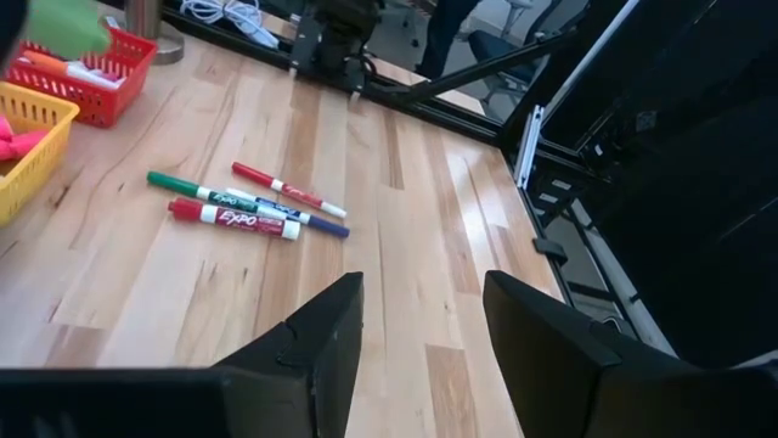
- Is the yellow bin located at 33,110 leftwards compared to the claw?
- Yep
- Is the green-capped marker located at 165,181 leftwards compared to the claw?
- Yep
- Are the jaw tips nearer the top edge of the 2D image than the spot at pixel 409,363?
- Yep.
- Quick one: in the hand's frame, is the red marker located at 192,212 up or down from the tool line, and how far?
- The gripper's vertical error to the red marker located at 192,212, expressed in its own frame, is 61 mm down.
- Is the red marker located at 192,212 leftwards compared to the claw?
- Yep
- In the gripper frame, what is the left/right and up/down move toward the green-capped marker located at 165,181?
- Move the gripper 231 mm left and 37 mm down.
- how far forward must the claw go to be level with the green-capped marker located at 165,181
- 275 mm more.
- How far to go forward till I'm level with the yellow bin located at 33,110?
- 246 mm from the fingertips.
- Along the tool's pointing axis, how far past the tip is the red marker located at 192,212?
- Looks like 253 mm.
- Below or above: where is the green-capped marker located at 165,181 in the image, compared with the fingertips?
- The green-capped marker located at 165,181 appears above the fingertips in the image.
